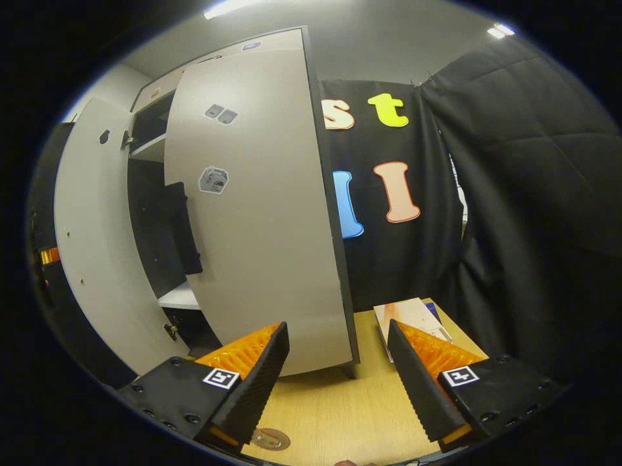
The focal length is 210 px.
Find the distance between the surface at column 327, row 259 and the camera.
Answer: 35.2 cm
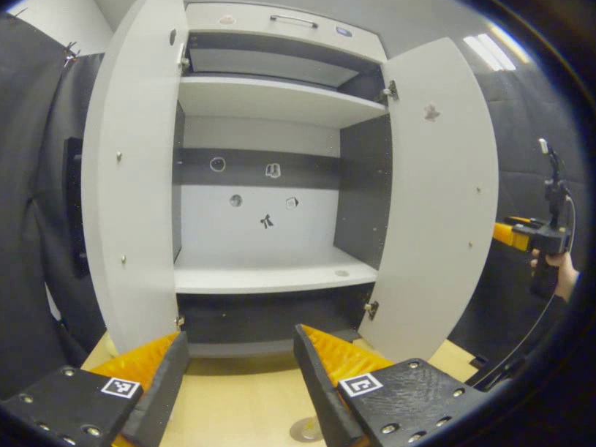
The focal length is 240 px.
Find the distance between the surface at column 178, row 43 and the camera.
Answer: 25.3 cm
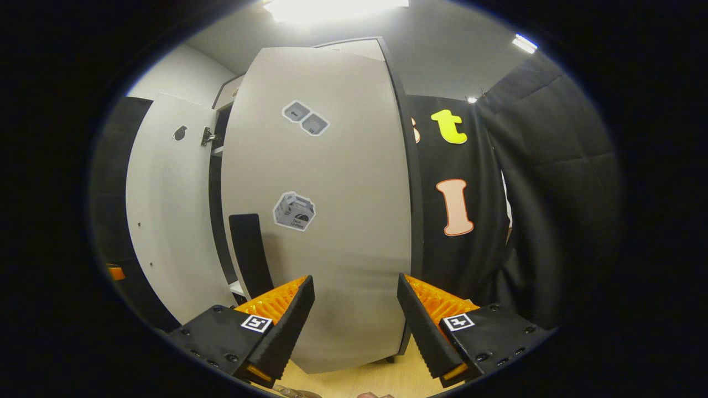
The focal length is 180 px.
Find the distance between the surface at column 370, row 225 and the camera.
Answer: 27.7 cm
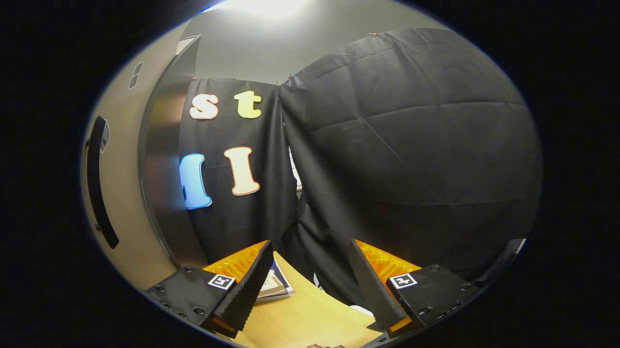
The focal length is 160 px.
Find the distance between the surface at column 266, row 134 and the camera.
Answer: 98.3 cm
